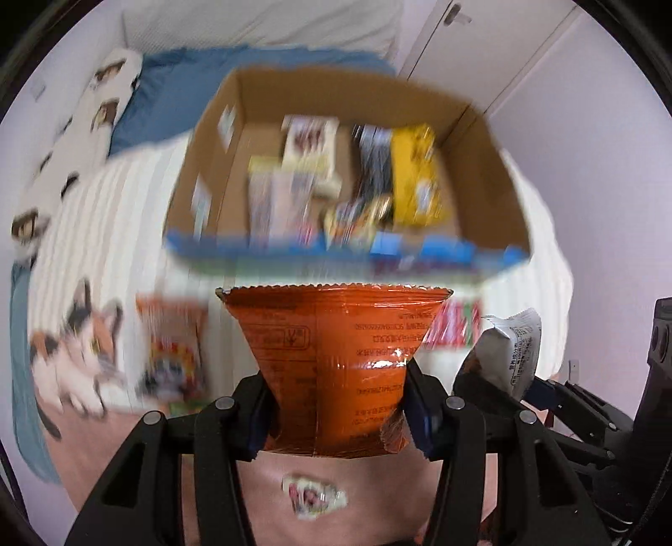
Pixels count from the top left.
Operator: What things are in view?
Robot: A black gripper holding an orange packet, a cardboard box with packets in it, more packets on a bed, pillows, bedding and a white door are in view.
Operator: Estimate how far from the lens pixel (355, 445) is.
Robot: 8.4 centimeters.
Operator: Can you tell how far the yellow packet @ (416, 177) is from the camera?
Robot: 30.0 centimeters.
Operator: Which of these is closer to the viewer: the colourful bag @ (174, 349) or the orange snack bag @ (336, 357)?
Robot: The orange snack bag.
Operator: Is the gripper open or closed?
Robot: The gripper is partly open, with its jaws closed around a packet.
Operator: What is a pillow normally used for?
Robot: Resting the head on.
